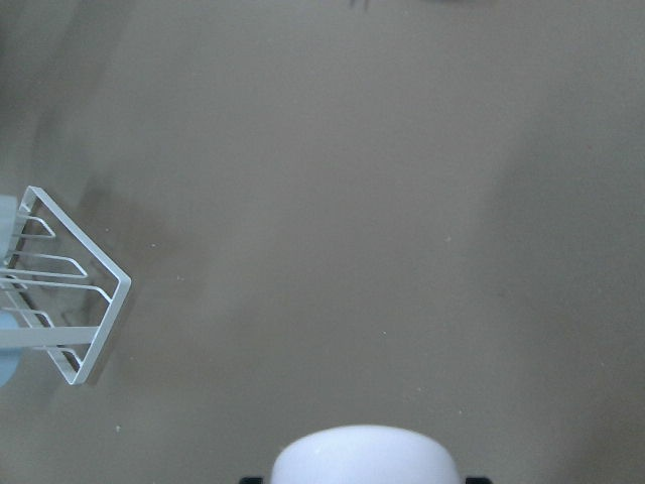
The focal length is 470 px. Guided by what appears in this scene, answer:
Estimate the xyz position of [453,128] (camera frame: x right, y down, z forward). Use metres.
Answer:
(0.090, -0.078, 0.325)

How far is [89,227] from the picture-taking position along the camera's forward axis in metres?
0.528

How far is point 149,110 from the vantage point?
498mm

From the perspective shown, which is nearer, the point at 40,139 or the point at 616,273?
the point at 616,273

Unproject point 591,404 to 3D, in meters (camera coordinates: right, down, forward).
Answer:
(0.152, 0.093, 0.264)

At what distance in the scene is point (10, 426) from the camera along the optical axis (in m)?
0.562

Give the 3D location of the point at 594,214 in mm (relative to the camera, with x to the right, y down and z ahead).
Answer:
(159, -15, 275)

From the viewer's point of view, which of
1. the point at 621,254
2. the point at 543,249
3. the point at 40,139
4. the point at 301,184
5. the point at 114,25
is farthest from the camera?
the point at 40,139

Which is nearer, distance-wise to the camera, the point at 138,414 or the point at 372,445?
the point at 372,445

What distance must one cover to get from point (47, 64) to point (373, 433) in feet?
2.226

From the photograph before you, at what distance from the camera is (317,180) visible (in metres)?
0.377

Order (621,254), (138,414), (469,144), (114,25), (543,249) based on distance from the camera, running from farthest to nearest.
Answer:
(114,25), (138,414), (469,144), (543,249), (621,254)

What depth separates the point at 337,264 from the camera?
0.359 m

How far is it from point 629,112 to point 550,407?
0.179 metres

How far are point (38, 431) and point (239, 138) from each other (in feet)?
1.354

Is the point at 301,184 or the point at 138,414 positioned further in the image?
the point at 138,414

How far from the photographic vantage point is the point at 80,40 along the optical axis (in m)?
0.584

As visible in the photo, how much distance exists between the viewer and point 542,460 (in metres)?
0.273

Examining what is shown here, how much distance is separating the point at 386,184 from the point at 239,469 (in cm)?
26.0

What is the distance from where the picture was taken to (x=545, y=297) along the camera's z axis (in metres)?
0.283

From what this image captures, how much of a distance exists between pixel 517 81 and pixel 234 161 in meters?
0.243

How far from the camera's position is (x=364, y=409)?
333 mm

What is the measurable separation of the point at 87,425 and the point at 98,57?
42.0 cm
